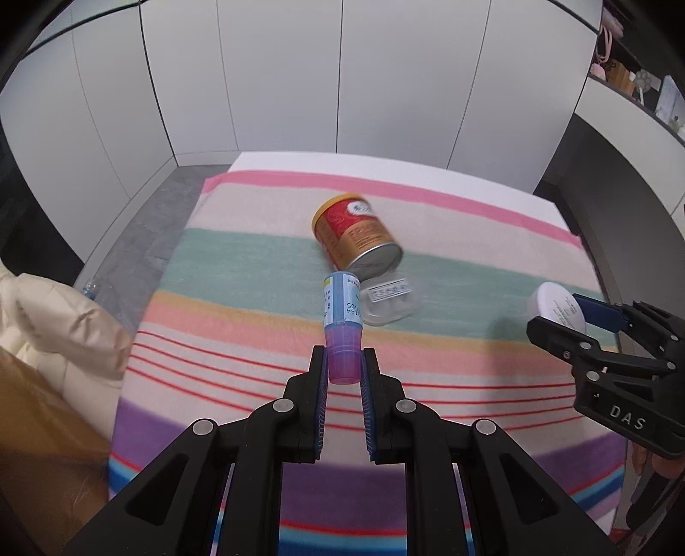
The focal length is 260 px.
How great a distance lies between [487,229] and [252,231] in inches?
10.68

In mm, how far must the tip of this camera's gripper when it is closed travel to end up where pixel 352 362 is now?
13

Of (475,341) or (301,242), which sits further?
(301,242)

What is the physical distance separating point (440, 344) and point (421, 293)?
0.050 m

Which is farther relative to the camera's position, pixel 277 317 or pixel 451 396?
pixel 277 317

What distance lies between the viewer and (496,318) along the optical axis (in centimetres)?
21.5

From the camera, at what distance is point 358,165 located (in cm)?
33.1

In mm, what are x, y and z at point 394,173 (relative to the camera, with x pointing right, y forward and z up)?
(73, 326, 156)

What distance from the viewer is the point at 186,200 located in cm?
98.1

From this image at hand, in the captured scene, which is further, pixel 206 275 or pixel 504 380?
pixel 206 275

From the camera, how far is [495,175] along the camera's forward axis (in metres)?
0.905

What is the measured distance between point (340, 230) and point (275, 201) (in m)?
0.127

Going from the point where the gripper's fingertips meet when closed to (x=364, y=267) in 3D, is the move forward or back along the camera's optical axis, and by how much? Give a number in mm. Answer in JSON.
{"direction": "forward", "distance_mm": 66}

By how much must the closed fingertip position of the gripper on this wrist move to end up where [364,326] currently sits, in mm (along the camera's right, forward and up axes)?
(20, 77, 5)

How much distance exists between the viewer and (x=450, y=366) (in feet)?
0.627

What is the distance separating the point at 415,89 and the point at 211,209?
854 millimetres

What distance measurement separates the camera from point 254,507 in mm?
38

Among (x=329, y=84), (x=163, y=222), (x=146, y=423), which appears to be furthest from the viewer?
(x=163, y=222)

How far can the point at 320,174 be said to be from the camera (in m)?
0.315

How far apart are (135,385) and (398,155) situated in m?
1.096

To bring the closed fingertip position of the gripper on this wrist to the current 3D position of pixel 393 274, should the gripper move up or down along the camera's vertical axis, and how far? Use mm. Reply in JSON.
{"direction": "up", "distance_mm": 48}

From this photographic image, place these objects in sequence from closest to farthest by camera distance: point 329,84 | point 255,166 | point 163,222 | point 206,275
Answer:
point 206,275 → point 255,166 → point 329,84 → point 163,222

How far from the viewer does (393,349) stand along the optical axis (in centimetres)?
19.8

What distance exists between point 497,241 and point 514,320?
0.341ft

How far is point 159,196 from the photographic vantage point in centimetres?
100.1

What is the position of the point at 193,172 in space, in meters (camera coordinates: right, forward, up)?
(-0.753, 1.095, 0.596)

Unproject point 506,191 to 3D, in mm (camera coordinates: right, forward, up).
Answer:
(259, 331, 152)
